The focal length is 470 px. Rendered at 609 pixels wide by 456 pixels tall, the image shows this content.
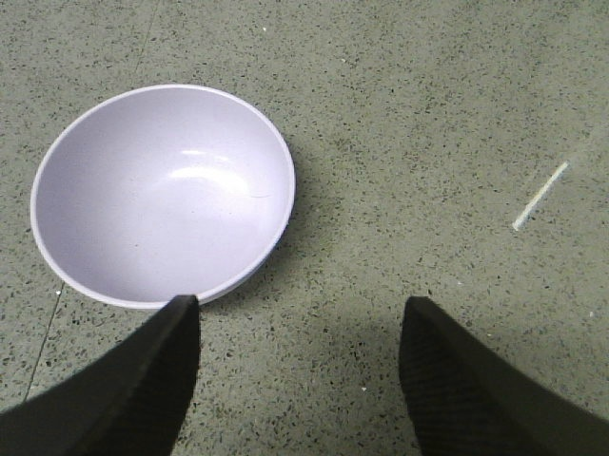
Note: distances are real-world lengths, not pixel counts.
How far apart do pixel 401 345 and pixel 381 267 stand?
0.175m

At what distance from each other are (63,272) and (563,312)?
276mm

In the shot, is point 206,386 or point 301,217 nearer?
point 206,386

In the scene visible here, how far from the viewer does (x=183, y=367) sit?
10.0cm

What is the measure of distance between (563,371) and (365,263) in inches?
4.90

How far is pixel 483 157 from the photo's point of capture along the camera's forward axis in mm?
337

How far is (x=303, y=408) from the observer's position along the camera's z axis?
0.253 m

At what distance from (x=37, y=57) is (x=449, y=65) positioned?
32.2 cm

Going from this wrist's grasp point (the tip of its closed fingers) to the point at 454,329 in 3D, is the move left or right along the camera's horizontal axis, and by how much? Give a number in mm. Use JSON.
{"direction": "right", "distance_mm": 31}

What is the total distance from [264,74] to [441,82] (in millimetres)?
138

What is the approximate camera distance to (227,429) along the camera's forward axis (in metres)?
0.247

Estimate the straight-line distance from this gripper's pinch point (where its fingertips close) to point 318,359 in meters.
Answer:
0.154

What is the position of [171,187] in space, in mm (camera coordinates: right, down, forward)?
(-84, -16, 299)

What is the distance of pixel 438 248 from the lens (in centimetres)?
30.1

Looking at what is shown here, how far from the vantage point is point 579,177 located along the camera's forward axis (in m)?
0.332

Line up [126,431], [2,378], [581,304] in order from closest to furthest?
[126,431], [2,378], [581,304]

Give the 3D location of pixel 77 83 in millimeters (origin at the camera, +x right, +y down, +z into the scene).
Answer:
(-170, -97, 356)

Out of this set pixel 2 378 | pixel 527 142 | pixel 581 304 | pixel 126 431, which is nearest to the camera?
pixel 126 431

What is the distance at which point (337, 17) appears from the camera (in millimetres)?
403

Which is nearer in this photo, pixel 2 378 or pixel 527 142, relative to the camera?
pixel 2 378

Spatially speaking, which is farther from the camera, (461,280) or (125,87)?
(125,87)

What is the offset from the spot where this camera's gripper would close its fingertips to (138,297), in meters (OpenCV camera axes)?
(-0.084, 0.013, 0.118)

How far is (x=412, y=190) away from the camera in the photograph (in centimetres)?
32.2

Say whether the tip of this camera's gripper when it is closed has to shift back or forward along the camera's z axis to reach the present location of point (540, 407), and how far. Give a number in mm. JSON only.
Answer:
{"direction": "back", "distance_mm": 48}

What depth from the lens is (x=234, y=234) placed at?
0.284m

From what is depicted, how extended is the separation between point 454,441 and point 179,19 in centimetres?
39.0

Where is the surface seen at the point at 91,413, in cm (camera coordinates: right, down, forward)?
(-3.0, 2.9, 6.7)
